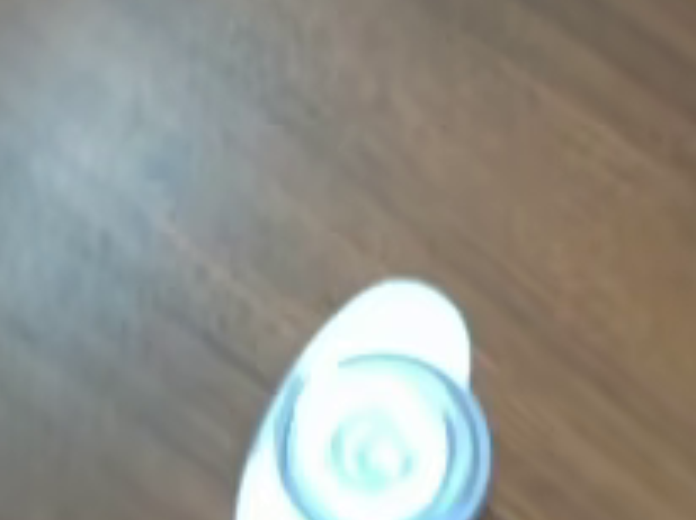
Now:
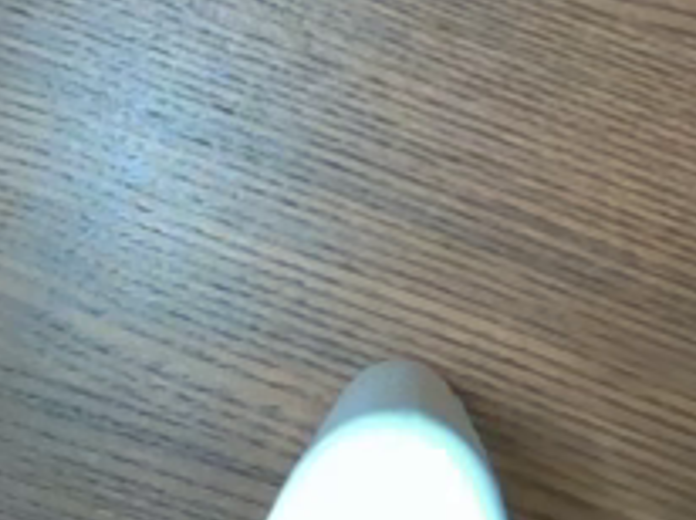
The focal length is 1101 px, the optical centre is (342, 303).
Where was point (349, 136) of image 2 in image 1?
[388, 162]
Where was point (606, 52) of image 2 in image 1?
[574, 170]
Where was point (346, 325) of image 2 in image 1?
[342, 287]
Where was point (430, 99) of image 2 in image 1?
[450, 158]
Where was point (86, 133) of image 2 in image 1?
[208, 93]
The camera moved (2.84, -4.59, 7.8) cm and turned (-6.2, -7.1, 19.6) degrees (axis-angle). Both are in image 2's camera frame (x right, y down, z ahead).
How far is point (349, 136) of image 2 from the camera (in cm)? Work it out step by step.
In image 1: (388, 162)
Lens distortion: small
Without the rotation = (388, 162) rotated by (6.2, 7.1, -19.6) degrees = (453, 8)
Disparity in y = 8 − 136 = -128 px
Pixels from centre = 8 − 303 = -295 px
Depth = (focal length × move down − pixels from centre × move ahead) / disparity = (1101 × (-4.59) − (-295) × 7.8) / (-128) = (-5053.59 − (-2301)) / (-128) = -2752.59 / (-128) = 21.5 cm
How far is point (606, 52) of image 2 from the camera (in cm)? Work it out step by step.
In image 1: (574, 170)
Lens distortion: small
Without the rotation = (574, 170) rotated by (6.2, 7.1, -19.6) degrees = (642, -56)
Disparity in y = -56 − 52 = -108 px
Pixels from centre = -56 − 303 = -359 px
Depth = (focal length × move down − pixels from centre × move ahead) / disparity = (1101 × (-4.59) − (-359) × 7.8) / (-108) = (-5053.59 − (-2800.2)) / (-108) = -2253.39 / (-108) = 20.9 cm
